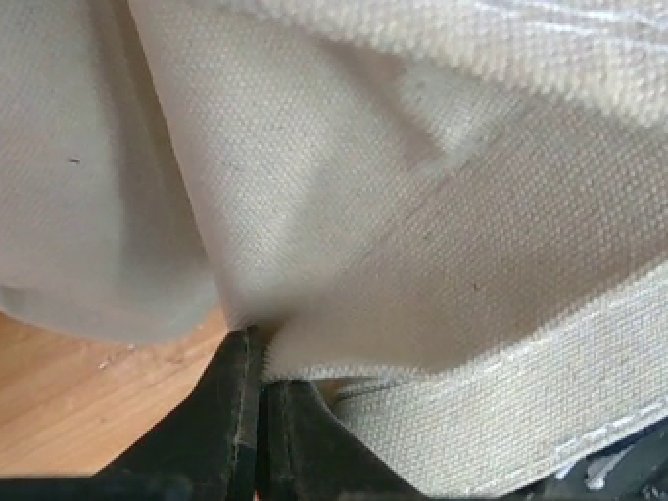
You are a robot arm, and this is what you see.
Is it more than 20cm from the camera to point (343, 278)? No
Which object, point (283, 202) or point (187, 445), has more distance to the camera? Point (283, 202)
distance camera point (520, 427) Roughly 14.8cm
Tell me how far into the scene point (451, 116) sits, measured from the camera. Roughly 10.9cm
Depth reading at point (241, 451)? Roughly 9.0cm
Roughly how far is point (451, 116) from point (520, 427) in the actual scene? Roughly 6.8cm
